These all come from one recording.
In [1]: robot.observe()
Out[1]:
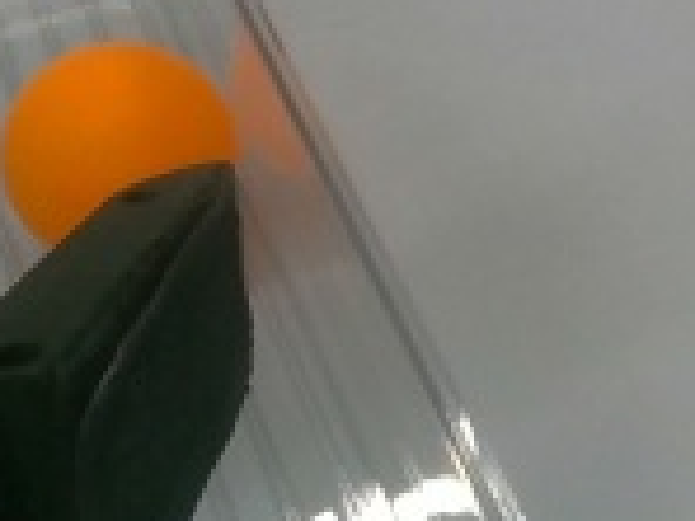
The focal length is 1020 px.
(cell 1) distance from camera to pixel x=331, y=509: 0.186 meters.
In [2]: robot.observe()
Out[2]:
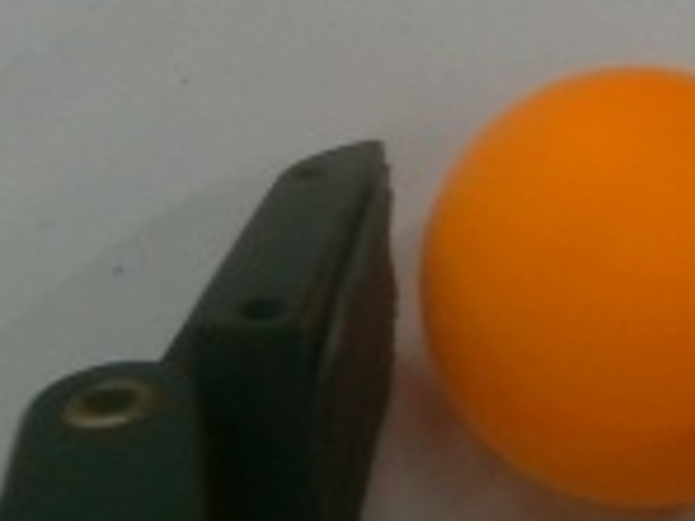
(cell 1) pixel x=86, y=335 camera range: 0.072 meters.
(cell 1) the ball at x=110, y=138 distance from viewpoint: 0.174 meters.
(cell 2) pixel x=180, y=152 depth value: 0.122 meters.
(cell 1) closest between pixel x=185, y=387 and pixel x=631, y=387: Pixel x=185, y=387.
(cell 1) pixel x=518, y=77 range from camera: 0.226 meters.
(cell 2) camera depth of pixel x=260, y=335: 0.069 meters.
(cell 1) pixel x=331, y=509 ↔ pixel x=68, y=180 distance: 0.072 meters.
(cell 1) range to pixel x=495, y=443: 0.189 meters.
